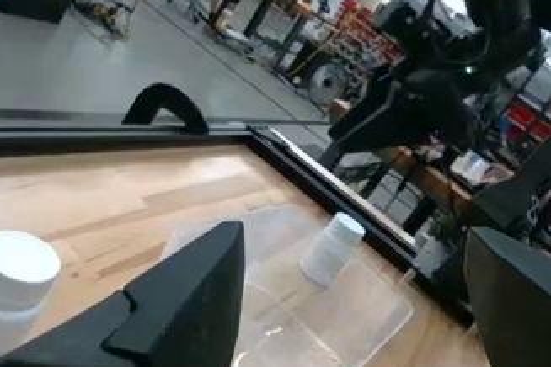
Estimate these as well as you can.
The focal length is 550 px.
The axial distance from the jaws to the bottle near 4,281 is 11cm.
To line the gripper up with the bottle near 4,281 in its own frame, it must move 8cm down.
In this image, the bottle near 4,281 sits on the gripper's left.
